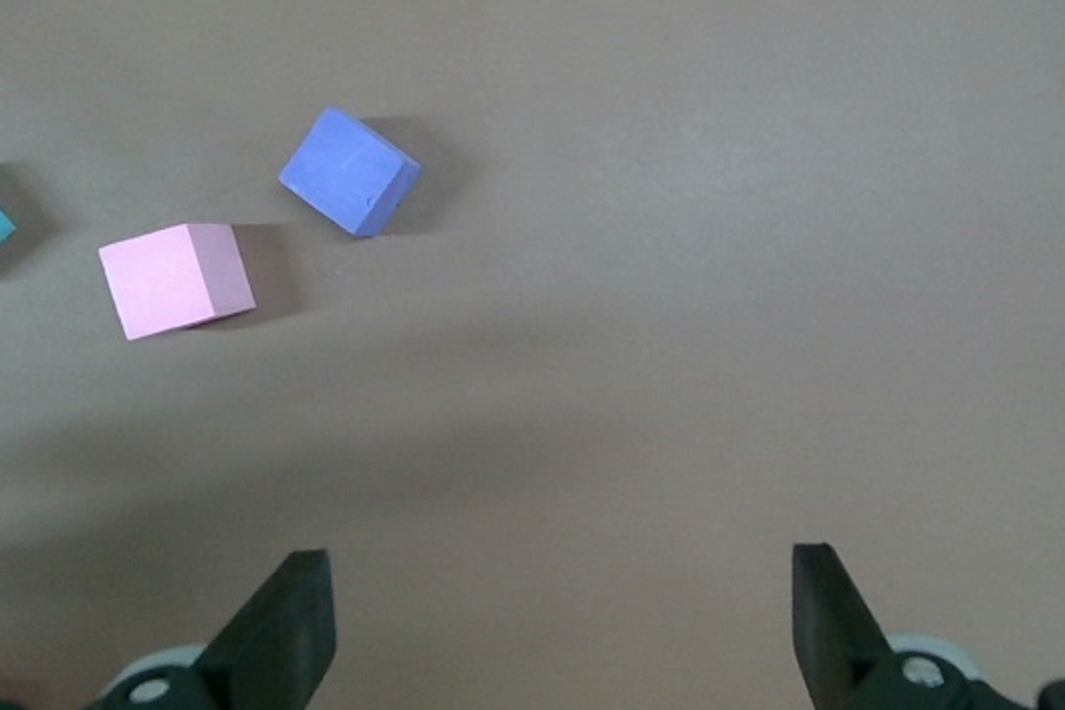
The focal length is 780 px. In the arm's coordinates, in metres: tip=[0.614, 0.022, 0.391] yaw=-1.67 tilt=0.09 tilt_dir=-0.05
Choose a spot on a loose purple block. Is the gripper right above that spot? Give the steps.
Loose purple block: pixel (351, 172)
Spot straight below the gripper: (600, 342)
Offset right in the picture ≈ -0.154 m
Offset up in the picture ≈ 0.115 m
Picture right, in the arm's axes = (cos(yaw), sin(yaw)) = (cos(-1.67), sin(-1.67)) = (-0.099, -0.995)
Picture up, in the arm's axes = (-sin(yaw), cos(yaw)) = (0.995, -0.099)
Move = offset right · picture right + offset up · picture up = -0.154 · (-0.099, -0.995) + 0.115 · (0.995, -0.099) = (0.130, 0.142) m
Target = tip + move = (0.614, 0.022) + (0.130, 0.142) = (0.744, 0.164) m
Distance to move = √(0.130² + 0.142²) = 0.193 m
Lined up (within 0.02 m)? 0.193 ≥ 0.02, so no
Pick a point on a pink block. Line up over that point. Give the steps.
Pink block: pixel (174, 281)
Spot straight below the gripper: (600, 342)
Offset right in the picture ≈ -0.268 m
Offset up in the picture ≈ 0.048 m
Picture right, in the arm's axes = (cos(yaw), sin(yaw)) = (cos(-1.67), sin(-1.67)) = (-0.099, -0.995)
Picture up, in the arm's axes = (-sin(yaw), cos(yaw)) = (0.995, -0.099)
Move = offset right · picture right + offset up · picture up = -0.268 · (-0.099, -0.995) + 0.048 · (0.995, -0.099) = (0.074, 0.262) m
Target = tip + move = (0.614, 0.022) + (0.074, 0.262) = (0.688, 0.284) m
Distance to move = √(0.074² + 0.262²) = 0.272 m
Lined up before moving (within 0.02 m)? 0.272 ≥ 0.02, so no
